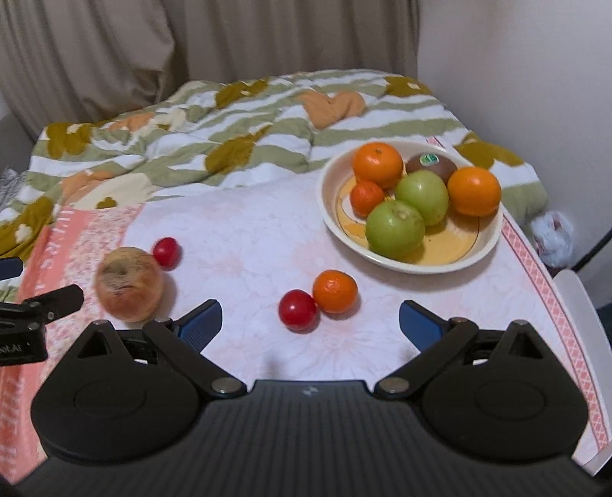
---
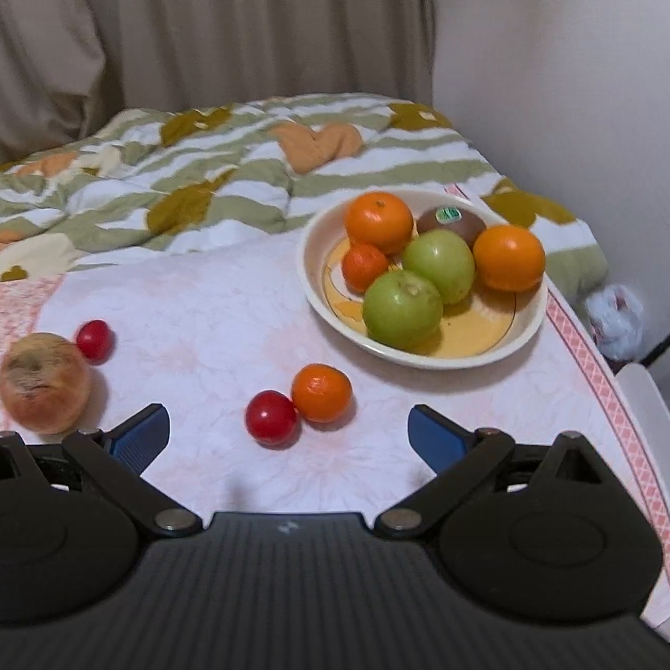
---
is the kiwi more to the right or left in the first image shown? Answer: right
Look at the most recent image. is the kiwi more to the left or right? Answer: right
